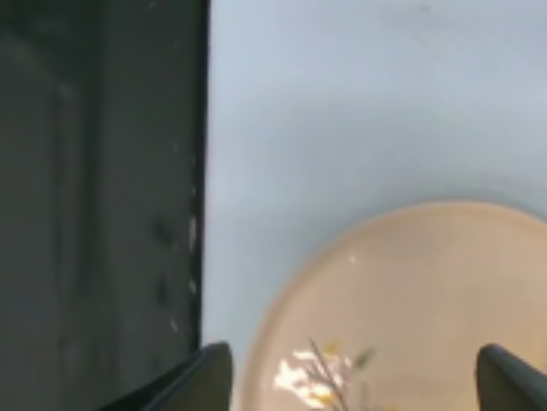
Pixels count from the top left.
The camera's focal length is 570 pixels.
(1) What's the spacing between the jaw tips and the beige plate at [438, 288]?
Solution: about 15.0 centimetres
